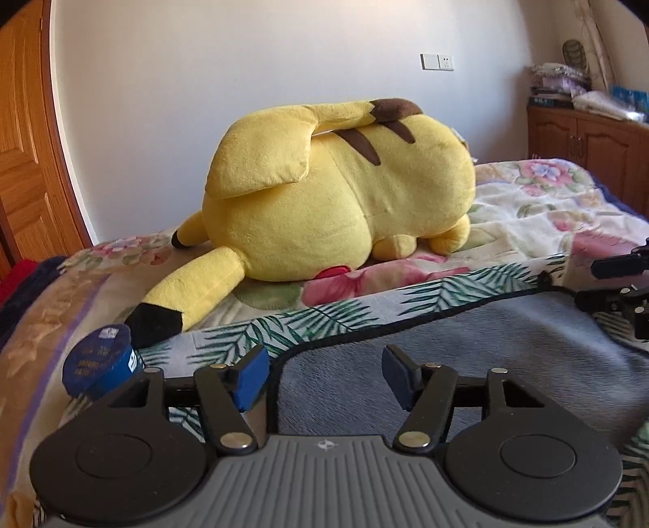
Is the spot at pixel x=158, y=130 more than 50 cm from where the picture was taken?
=> Yes
Where in the image do you see a big yellow plush toy, and how far from the camera (in centimeters)?
=> x=337, y=195, 35 cm
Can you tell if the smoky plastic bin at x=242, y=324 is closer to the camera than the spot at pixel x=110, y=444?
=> I can't answer that: there isn't a smoky plastic bin in the photo.
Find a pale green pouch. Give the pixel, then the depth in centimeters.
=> I can't answer that: there isn't a pale green pouch in the photo.
Give the pixel coordinates of a small blue round tub.
=> x=97, y=366
